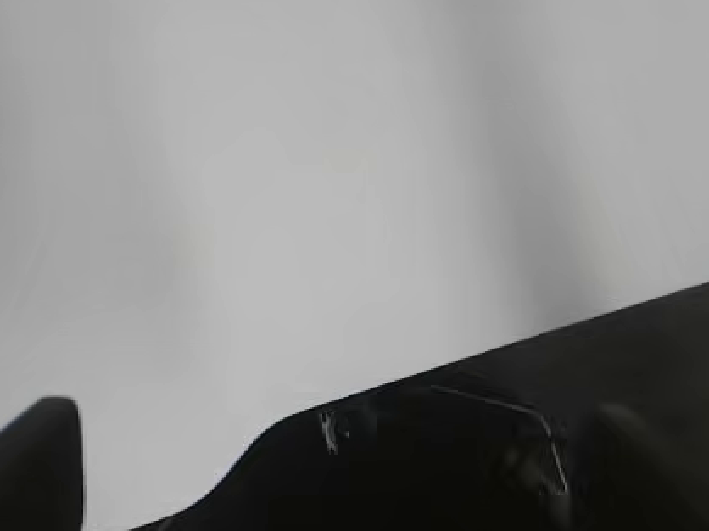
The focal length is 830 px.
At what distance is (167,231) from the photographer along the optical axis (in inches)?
13.69

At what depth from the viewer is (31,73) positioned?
13.54 inches

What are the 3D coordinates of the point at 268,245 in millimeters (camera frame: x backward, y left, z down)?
(-354, 37, -9)

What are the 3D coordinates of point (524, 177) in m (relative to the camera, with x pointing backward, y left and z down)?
(-0.375, -0.076, -0.040)

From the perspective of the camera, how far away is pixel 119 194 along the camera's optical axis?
1.135 feet

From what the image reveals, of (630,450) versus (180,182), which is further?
(180,182)

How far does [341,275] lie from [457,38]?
12.1 centimetres

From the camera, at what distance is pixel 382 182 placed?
0.365m

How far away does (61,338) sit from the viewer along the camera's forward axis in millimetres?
337

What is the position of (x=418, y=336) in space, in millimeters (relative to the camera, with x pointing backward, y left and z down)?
(-361, -27, 31)

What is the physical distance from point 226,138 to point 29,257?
95 millimetres

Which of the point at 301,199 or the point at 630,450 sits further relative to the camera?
the point at 301,199

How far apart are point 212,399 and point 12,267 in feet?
0.321

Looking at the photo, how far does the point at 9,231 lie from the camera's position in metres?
0.337

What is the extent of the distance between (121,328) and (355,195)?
113 mm

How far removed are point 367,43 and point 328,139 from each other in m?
0.048

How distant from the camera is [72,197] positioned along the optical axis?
1.124 feet

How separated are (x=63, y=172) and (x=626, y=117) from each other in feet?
0.825

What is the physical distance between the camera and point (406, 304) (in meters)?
0.362

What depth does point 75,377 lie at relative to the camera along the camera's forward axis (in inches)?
13.27
